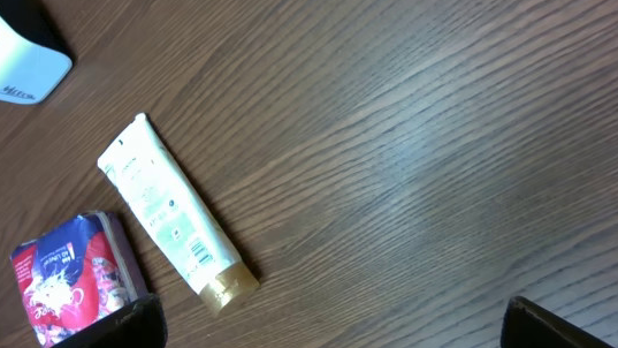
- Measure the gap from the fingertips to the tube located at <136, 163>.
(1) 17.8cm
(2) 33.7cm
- 2
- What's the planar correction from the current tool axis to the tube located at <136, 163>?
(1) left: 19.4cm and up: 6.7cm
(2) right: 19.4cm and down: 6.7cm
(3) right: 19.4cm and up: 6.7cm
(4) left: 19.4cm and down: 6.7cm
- 4
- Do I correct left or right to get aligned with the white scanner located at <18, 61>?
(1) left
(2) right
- 1
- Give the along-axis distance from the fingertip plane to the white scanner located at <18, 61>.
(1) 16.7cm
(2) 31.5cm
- 2
